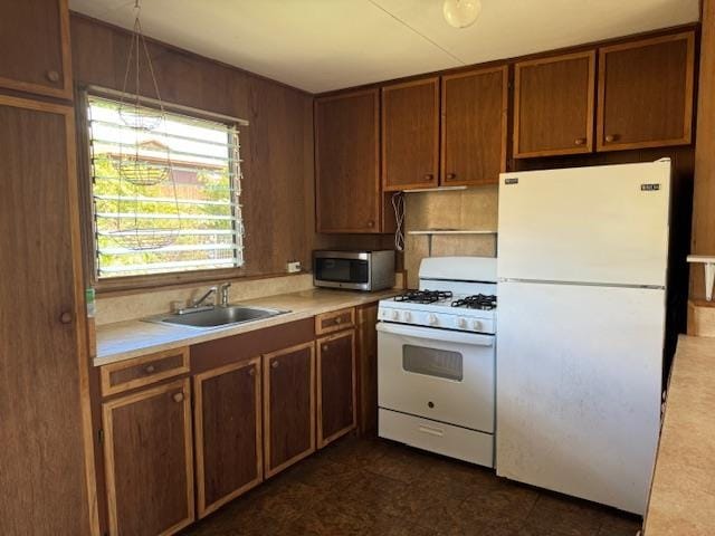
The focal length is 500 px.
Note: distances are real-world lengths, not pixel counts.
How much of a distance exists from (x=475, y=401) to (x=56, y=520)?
1.94 meters

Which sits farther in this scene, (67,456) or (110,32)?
(110,32)

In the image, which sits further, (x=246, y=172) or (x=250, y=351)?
(x=246, y=172)

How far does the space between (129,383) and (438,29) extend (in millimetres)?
2088

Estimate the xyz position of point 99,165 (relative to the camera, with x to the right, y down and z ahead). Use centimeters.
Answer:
(-119, -47, 230)

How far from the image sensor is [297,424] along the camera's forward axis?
2709mm

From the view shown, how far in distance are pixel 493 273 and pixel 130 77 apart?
2.27 m

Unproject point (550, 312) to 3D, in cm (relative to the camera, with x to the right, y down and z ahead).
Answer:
(93, 21, 242)

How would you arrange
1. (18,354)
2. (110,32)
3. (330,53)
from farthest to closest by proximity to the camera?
(330,53), (110,32), (18,354)

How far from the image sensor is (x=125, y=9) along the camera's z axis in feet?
7.05

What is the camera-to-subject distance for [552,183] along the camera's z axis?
93.7 inches

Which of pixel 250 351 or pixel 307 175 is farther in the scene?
pixel 307 175

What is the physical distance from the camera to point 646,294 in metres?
2.19

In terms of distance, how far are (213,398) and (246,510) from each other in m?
0.59

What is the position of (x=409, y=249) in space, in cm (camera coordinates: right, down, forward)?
(37, -13, 359)

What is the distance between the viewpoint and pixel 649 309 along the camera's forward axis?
2186 millimetres

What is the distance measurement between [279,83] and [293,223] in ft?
3.01

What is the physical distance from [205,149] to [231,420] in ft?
4.85

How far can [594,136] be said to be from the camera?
2.61 metres

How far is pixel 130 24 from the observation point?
2.30m

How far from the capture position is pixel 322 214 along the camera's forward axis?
3.59m

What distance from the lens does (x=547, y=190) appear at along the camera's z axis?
94.3 inches

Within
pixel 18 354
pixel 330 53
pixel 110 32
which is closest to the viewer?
pixel 18 354
